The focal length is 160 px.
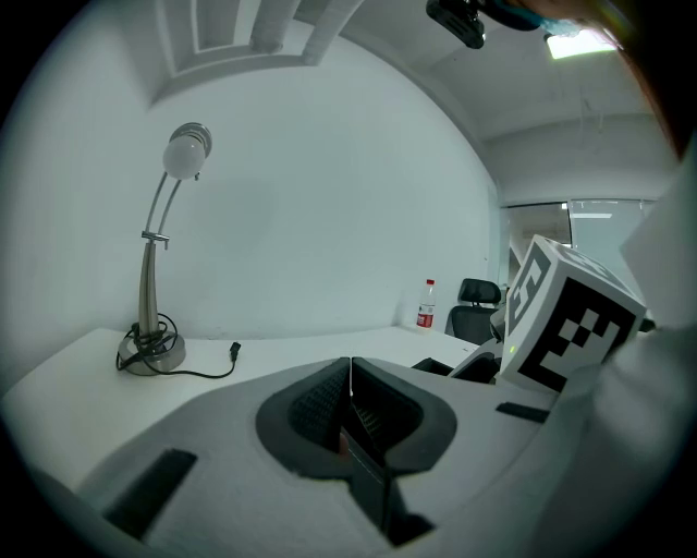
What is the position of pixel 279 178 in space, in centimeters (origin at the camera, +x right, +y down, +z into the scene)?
(-20.7, -29.6, 42.3)

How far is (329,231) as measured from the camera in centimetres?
51.9

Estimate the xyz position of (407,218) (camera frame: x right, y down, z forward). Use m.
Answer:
(0.265, -0.269, 0.696)

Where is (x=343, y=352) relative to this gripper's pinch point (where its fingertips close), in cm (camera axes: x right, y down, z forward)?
(-2.3, 14.9, 31.2)

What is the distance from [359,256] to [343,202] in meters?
0.199

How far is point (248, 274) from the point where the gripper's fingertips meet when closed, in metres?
0.418

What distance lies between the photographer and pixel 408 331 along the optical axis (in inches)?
25.47

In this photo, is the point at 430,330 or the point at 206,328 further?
the point at 430,330

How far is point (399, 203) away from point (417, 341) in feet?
1.862

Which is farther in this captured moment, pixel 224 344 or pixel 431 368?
pixel 224 344

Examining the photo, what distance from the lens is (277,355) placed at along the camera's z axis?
355 millimetres

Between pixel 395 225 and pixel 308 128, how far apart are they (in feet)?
1.628

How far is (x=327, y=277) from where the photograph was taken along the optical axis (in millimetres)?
529

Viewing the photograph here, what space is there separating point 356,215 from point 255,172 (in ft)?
1.158

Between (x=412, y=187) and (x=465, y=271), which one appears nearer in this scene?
(x=412, y=187)

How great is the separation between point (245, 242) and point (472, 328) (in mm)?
1323

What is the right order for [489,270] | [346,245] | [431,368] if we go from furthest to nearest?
1. [489,270]
2. [346,245]
3. [431,368]

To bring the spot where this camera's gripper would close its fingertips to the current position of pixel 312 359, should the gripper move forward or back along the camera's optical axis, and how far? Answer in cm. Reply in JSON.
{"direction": "forward", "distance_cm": 25.7}

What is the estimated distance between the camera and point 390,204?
2.088ft

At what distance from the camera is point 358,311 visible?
0.604 meters

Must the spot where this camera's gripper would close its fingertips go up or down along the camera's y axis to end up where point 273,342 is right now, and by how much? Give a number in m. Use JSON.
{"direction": "down", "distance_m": 0.125}

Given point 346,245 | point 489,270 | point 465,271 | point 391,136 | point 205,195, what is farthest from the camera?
point 489,270

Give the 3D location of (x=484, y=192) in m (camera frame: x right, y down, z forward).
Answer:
(1.364, -0.869, 1.276)

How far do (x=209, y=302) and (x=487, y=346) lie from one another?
571mm

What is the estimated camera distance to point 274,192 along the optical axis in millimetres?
423

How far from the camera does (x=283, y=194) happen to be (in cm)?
43.6

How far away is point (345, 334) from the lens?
55.3 cm
